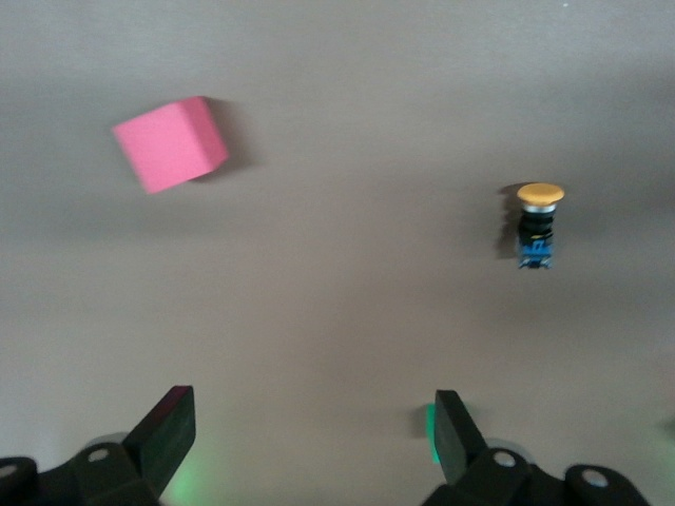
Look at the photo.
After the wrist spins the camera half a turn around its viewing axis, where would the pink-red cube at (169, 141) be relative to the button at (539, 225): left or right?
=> right
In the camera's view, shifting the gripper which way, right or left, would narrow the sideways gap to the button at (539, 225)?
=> right
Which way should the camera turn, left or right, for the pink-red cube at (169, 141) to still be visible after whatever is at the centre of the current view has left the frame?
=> left
